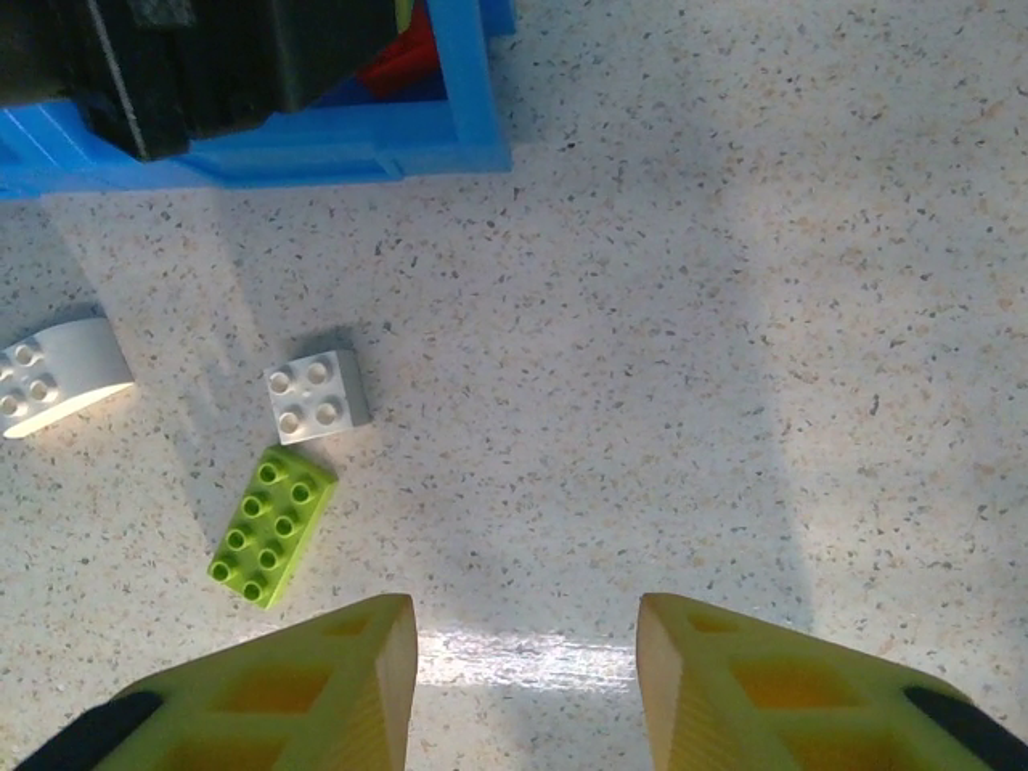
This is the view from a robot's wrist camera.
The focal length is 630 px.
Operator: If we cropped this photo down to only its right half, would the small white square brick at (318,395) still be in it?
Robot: no
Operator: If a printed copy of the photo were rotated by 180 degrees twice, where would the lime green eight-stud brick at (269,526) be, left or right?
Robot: left
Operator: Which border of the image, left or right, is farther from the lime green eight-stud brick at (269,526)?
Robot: right
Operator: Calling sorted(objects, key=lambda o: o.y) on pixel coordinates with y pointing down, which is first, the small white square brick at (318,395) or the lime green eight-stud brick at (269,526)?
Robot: the small white square brick
